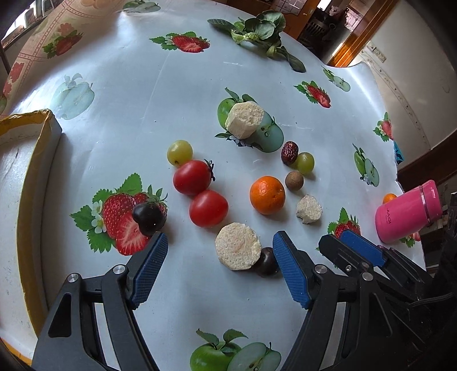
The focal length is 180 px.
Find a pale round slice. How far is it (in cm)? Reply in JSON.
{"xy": [238, 246], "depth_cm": 12.6}
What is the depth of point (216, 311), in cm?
12.3
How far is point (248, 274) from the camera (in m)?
0.143
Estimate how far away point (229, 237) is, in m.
0.128
